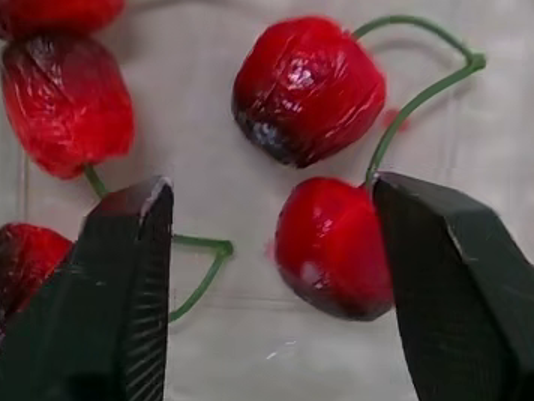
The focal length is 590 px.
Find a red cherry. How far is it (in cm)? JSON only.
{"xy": [330, 250], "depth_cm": 12.9}
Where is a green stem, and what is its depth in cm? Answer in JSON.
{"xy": [473, 57], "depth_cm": 13.4}
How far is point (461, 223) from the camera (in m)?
0.07
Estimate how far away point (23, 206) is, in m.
0.14
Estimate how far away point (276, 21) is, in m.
0.13
